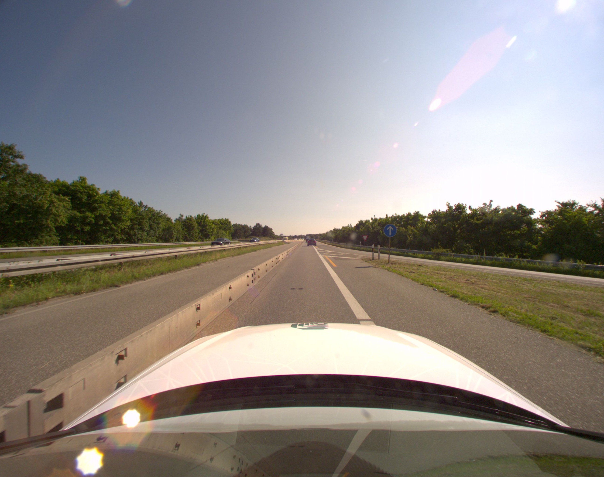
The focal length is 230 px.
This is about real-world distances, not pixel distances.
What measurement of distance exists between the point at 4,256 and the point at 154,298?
65.7 feet

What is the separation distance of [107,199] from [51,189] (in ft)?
16.7

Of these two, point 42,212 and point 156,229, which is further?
point 156,229

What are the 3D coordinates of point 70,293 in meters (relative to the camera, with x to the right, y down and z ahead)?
(-6.49, 1.52, 6.23)

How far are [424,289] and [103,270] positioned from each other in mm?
11798

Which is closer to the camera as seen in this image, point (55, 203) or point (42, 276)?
point (42, 276)

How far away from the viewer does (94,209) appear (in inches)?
1071

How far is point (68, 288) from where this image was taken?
20.5 ft

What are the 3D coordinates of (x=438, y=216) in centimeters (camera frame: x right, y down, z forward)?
(1710, -266, 2923)

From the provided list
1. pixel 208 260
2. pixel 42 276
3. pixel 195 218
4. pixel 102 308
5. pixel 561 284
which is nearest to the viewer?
pixel 102 308

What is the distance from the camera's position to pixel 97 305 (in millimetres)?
5270

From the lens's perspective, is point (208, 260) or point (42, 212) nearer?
point (208, 260)

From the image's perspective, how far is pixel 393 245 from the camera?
33050 mm

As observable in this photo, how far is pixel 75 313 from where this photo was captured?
4754 mm

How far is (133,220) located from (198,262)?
28468 mm

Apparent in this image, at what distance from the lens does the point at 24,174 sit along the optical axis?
65.5 ft

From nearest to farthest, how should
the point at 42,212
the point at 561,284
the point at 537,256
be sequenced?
the point at 561,284, the point at 537,256, the point at 42,212

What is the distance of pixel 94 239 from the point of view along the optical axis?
28.0m

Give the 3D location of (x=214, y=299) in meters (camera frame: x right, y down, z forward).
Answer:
(-1.75, 1.18, 4.30)

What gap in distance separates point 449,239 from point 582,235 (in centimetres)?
1124

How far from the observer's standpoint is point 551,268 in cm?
1384

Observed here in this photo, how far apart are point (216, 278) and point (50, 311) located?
171 inches

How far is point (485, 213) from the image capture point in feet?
81.0
